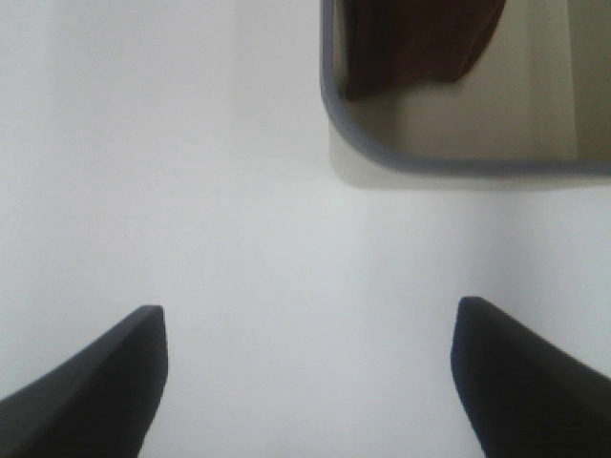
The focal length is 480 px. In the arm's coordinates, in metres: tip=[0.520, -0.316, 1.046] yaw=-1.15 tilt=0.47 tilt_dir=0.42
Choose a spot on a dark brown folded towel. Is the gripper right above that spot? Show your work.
Dark brown folded towel: pixel (421, 43)
Going straight down, the gripper lands at: (298, 285)
Offset right in the image ≈ 0.108 m
Offset up in the image ≈ 0.212 m
Image right, in the arm's axes = (cos(yaw), sin(yaw)) = (cos(-1.15), sin(-1.15)) = (0.408, -0.913)
Image up, in the arm's axes = (-sin(yaw), cos(yaw)) = (0.913, 0.408)
Move = offset right × image right + offset up × image up = 0.108 × (0.408, -0.913) + 0.212 × (0.913, 0.408) = (0.238, -0.012) m
New position = tip + move = (0.520, -0.316) + (0.238, -0.012) = (0.758, -0.328) m
Length of the move = √(0.238² + (-0.012)²) = 0.238 m
Lined up (within 0.02 m)? 0.238 ≥ 0.02, so no
